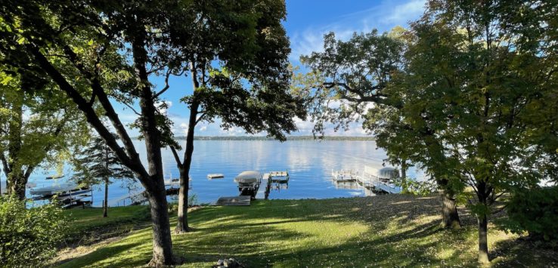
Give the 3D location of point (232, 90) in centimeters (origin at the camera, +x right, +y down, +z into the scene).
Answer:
(-202, -187, 1198)

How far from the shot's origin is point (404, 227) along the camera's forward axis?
12773 mm

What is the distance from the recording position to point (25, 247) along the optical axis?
7031 mm

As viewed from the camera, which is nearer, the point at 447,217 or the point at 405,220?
the point at 447,217

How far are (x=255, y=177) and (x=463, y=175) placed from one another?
1561 inches

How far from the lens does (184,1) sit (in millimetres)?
6883

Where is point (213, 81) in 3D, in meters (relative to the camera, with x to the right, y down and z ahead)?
(-2.88, -2.30, 12.17)

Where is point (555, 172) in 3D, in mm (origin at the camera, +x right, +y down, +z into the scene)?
(6572, 917, 6570)

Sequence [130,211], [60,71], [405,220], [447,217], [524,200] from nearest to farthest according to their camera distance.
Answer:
[524,200] → [60,71] → [447,217] → [405,220] → [130,211]

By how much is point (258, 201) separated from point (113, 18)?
2244cm

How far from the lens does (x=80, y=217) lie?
2462 cm

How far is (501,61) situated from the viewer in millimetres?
6754

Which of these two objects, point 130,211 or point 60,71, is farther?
point 130,211

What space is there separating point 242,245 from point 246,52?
8126 mm

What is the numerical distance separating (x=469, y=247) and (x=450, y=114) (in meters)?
4.99

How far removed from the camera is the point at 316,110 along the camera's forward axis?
19.0m

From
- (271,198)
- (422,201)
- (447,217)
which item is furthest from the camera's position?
(271,198)

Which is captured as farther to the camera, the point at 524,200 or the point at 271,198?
the point at 271,198

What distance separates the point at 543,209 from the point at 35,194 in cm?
5823

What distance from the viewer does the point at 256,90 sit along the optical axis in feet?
44.6

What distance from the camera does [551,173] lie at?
6.57 m

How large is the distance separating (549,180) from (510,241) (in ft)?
11.1

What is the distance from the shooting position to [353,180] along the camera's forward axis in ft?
197
